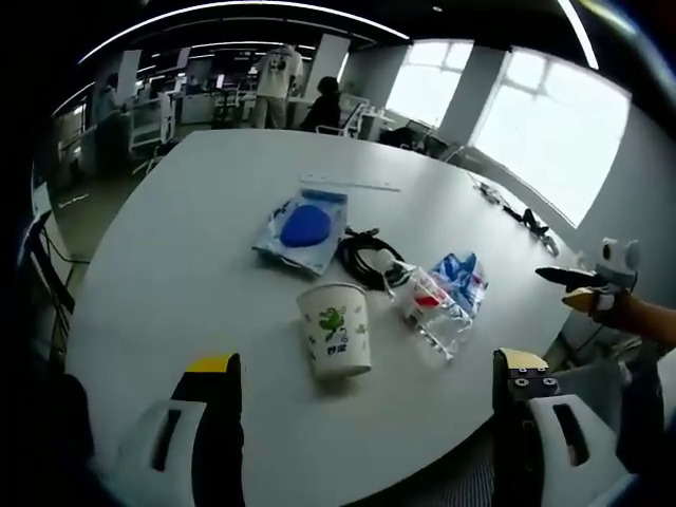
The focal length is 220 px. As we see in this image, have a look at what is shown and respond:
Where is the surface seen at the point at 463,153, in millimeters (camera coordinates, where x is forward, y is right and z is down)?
(2027, 1102, -1143)

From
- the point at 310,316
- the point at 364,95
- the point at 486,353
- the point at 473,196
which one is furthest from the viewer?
the point at 364,95

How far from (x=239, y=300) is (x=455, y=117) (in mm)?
3402

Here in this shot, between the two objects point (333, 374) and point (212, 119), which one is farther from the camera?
point (212, 119)

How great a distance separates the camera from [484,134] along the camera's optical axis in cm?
220.0

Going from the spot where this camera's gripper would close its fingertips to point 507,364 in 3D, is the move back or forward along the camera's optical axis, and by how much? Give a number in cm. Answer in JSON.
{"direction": "back", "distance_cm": 5.0}

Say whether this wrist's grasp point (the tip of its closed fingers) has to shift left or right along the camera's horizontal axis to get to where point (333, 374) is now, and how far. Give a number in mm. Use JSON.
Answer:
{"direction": "left", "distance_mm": 22}

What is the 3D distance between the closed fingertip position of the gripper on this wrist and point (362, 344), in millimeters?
71

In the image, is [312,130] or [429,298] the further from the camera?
[312,130]

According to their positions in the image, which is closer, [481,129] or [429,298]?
[429,298]

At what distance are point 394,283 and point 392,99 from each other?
458.9cm

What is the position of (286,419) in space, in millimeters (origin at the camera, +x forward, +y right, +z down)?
(161, -68, 148)

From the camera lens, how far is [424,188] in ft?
2.400

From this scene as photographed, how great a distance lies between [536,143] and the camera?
5.317 feet

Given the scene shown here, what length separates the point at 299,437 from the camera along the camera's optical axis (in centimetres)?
15.1

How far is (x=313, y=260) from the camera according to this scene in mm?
313

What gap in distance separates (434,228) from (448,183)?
0.526m

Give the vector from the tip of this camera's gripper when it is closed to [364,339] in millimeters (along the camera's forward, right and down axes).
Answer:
(73, 7, 22)

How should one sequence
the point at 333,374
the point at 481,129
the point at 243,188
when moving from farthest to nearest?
the point at 481,129
the point at 243,188
the point at 333,374

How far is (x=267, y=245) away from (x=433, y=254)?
0.309 m

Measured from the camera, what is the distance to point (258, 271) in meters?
0.278

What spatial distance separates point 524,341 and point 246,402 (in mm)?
449

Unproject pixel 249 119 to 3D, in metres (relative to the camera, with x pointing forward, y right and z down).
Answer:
(2.181, -1.407, -1.787)

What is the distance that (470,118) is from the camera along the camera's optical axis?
2269 millimetres

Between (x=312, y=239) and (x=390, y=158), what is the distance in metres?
0.732

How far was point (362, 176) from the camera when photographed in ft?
2.075

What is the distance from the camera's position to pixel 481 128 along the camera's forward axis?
2.216 metres
